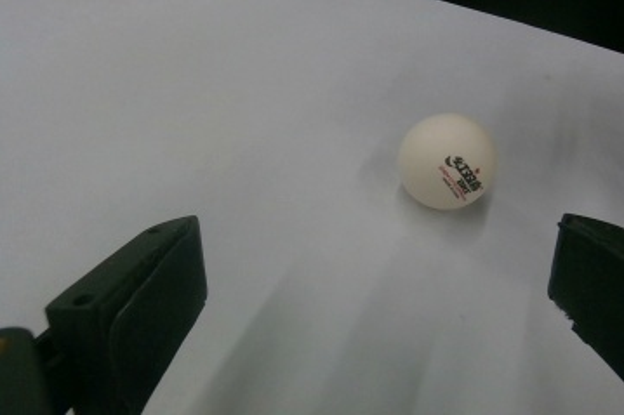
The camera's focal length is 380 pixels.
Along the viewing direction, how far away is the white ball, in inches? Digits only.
5.5
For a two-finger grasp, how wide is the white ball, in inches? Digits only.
1.5
